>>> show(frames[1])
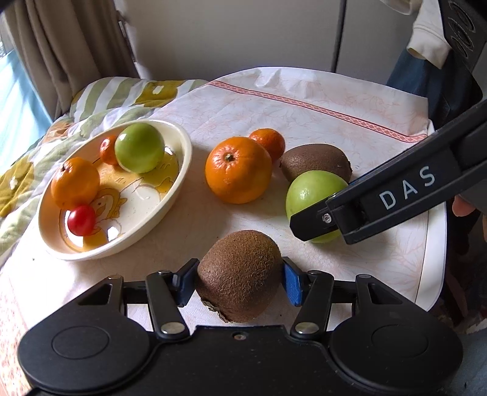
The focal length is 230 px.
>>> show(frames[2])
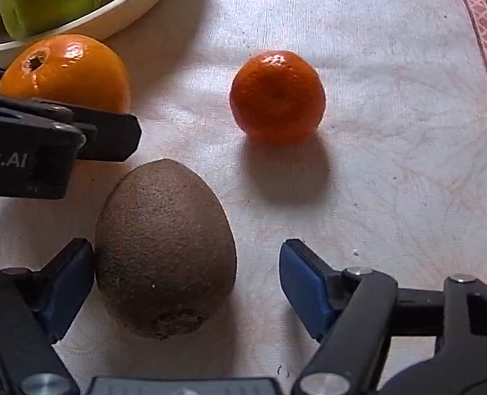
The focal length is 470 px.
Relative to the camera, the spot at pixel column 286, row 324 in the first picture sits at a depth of 14 cm.
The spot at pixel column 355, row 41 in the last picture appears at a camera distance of 24 cm.
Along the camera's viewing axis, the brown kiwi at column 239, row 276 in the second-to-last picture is 12 cm out.
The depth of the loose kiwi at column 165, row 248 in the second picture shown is 14 cm.
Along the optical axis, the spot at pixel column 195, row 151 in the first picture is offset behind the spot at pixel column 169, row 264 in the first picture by 8 cm.
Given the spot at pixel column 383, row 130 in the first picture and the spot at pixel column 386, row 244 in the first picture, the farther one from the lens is the spot at pixel column 383, row 130 in the first picture.
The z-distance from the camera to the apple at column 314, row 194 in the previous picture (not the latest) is 15 cm.
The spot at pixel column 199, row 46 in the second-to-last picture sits 84 cm from the camera.
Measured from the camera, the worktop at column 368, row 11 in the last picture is 25 cm away.
